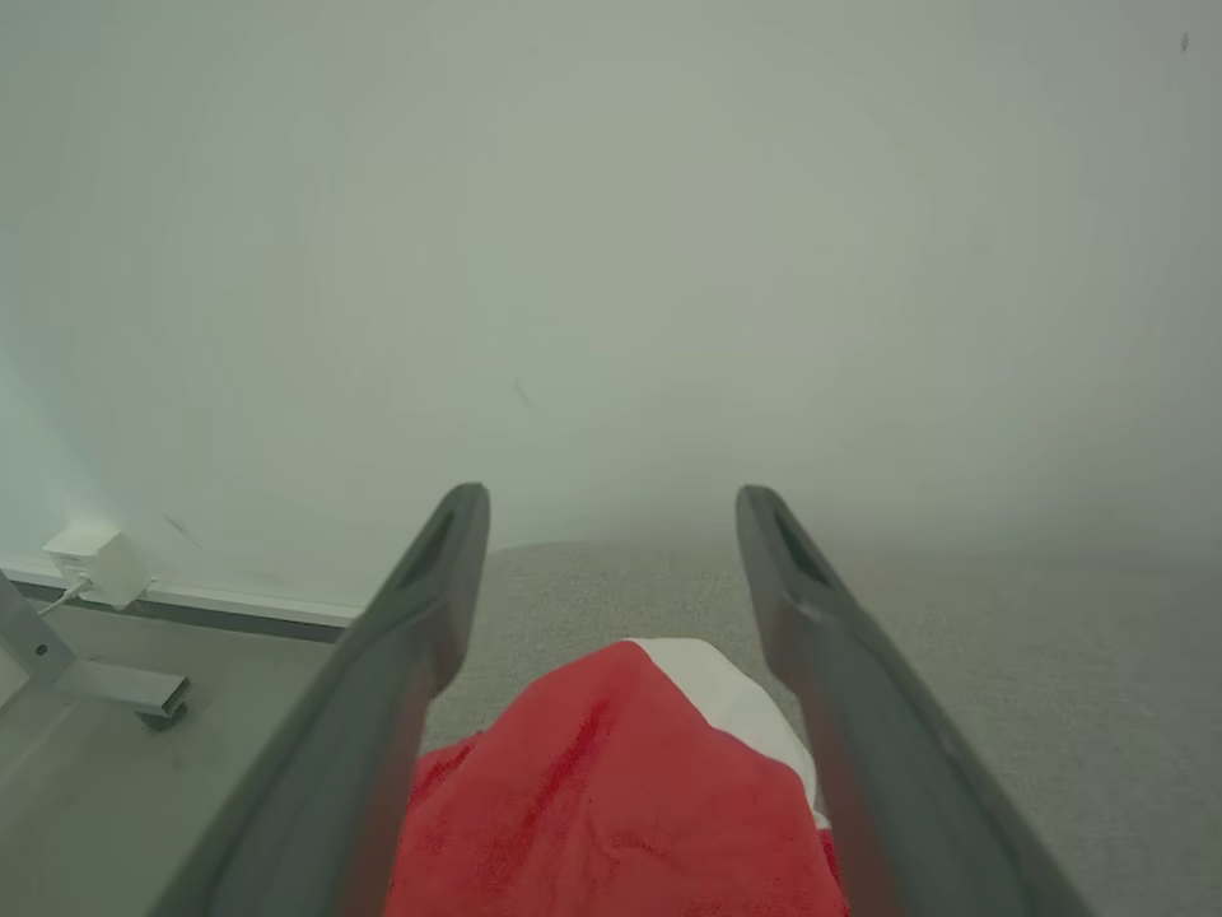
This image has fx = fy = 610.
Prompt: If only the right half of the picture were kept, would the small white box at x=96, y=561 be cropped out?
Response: yes

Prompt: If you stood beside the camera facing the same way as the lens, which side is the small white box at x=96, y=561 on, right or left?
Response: left

